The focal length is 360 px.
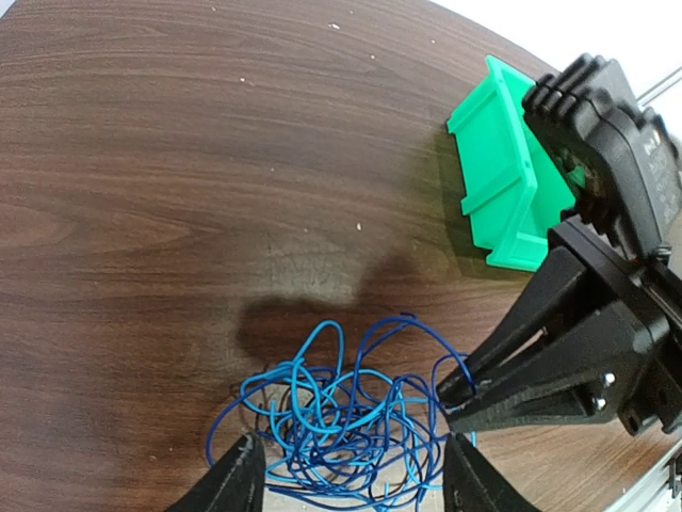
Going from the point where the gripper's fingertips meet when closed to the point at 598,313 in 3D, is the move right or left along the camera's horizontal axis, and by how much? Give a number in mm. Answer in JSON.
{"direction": "right", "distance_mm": 87}

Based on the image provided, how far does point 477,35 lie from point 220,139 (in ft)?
1.474

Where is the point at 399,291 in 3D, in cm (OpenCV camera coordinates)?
(3.4, 1.7, 24.3)

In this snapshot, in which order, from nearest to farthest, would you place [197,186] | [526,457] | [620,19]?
[197,186] → [526,457] → [620,19]

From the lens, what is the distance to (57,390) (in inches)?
5.59

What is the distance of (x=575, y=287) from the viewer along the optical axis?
123 mm

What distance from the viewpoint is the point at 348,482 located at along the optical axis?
18.4 centimetres

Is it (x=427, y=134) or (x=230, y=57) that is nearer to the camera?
(x=230, y=57)

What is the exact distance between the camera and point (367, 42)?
13.01 inches

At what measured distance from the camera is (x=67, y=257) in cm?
16.6

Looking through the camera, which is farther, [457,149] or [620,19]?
[620,19]

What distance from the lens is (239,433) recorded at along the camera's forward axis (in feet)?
0.578

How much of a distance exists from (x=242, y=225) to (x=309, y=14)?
0.262 m

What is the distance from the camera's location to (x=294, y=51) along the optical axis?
0.285 meters

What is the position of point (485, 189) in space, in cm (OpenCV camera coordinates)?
(10.6, -6.1, 26.4)

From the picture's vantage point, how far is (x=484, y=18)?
490mm

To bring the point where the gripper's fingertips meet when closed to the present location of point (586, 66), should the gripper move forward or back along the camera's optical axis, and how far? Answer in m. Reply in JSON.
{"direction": "back", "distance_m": 0.031}

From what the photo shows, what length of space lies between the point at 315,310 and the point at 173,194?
0.116 meters

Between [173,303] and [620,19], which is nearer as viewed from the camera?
[173,303]

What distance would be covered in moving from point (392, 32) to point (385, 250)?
0.931ft

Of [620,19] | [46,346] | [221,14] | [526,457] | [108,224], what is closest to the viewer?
[46,346]

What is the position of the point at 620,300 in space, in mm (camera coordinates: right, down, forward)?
(97, 12, 103)

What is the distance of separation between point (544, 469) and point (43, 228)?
0.412m

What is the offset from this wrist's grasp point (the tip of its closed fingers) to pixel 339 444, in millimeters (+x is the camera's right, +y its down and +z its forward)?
(-7, 45, 90)

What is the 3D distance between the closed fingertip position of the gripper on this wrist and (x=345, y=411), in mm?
107

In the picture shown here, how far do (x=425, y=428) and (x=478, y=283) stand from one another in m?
0.122

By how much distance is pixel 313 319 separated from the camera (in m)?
0.214
